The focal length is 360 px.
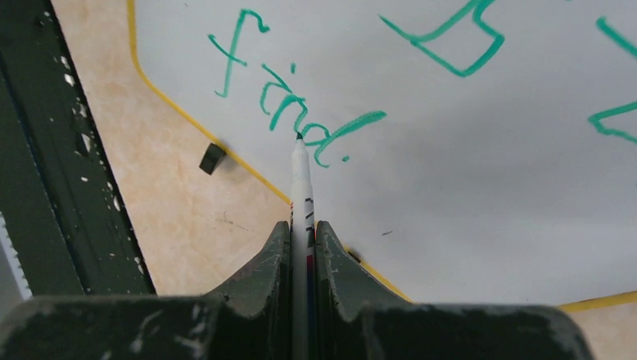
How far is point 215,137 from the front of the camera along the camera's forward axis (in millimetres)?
303

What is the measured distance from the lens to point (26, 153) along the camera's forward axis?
33.5 centimetres

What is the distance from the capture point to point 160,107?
1.080 feet

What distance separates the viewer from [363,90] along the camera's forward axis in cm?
18.9

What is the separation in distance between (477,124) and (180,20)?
0.641ft

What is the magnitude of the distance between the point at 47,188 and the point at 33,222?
3.7cm

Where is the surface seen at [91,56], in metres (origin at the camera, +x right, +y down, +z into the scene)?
(-0.214, -0.117, 0.329)

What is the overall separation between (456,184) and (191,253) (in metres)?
0.254

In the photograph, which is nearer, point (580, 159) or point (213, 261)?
point (580, 159)

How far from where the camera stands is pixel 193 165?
1.087 feet

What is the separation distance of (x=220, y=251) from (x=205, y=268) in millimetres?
23

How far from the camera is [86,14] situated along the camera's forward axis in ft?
1.070

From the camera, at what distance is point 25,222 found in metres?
0.340

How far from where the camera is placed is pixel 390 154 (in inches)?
8.19

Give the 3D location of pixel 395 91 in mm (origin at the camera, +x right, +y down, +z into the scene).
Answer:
(39, -45, 180)

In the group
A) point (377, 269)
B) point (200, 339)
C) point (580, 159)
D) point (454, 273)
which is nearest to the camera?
point (200, 339)

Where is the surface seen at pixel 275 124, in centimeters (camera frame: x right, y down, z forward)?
(-3.0, -3.9, 24.8)

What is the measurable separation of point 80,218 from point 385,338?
39.2cm

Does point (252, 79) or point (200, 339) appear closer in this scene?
point (200, 339)

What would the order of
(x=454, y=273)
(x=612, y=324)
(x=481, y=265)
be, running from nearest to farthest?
1. (x=481, y=265)
2. (x=454, y=273)
3. (x=612, y=324)

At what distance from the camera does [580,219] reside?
169mm

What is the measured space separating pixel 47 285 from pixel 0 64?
21.8 centimetres

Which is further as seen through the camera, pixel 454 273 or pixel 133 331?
pixel 454 273
